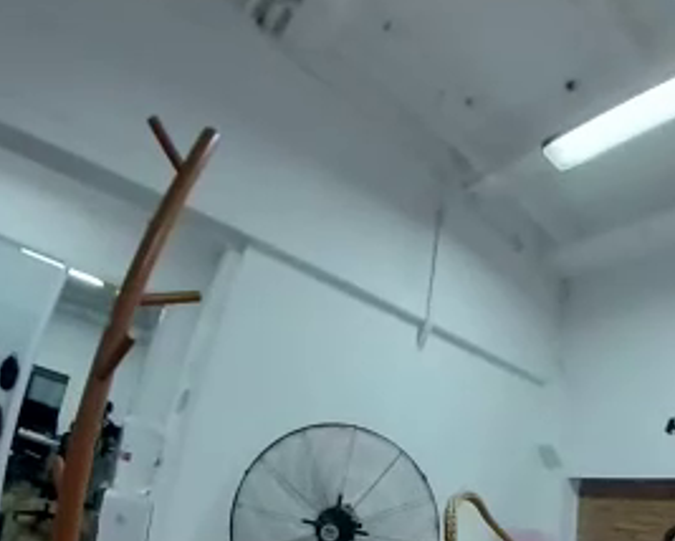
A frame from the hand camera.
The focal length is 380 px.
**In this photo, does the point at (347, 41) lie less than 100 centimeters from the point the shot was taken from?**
No.

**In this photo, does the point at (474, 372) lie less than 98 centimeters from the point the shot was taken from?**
No.

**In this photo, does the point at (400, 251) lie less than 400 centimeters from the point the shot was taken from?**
Yes.

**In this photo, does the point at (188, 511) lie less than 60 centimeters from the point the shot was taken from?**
No.

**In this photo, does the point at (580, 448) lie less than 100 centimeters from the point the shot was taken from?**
No.

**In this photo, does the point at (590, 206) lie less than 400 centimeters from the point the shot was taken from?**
Yes.

